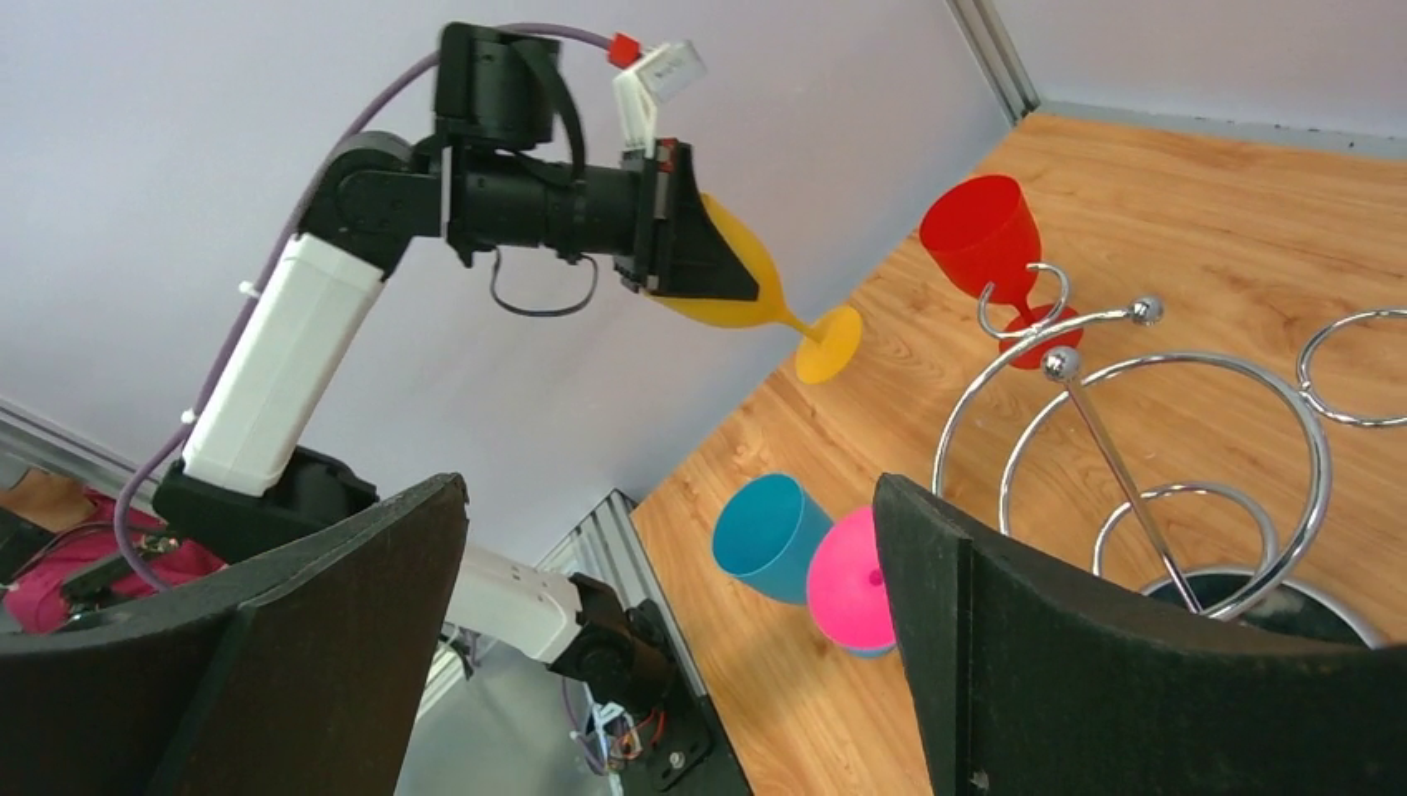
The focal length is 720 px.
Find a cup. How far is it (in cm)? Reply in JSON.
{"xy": [774, 523], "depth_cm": 55.6}
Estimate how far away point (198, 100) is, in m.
0.636
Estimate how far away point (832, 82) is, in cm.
82.3
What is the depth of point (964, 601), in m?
0.098
